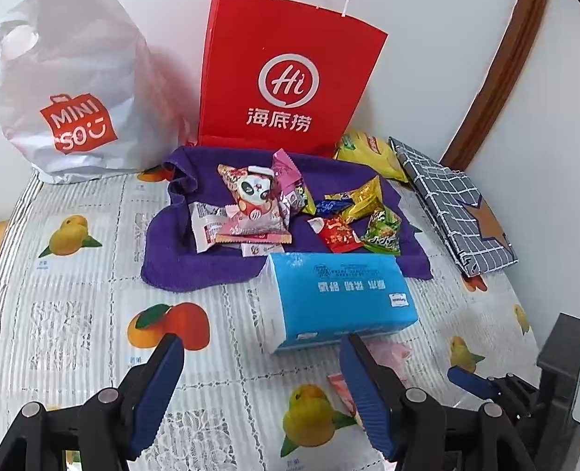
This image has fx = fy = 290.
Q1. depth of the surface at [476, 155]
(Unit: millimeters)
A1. 670

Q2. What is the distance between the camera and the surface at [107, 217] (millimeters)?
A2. 313

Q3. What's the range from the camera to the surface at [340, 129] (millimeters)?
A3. 438

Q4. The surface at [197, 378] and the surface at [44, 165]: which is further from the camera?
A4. surface at [44, 165]

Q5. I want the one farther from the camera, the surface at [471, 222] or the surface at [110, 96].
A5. surface at [471, 222]

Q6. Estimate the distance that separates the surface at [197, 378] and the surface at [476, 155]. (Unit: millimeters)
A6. 848

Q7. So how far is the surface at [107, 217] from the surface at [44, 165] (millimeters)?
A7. 140

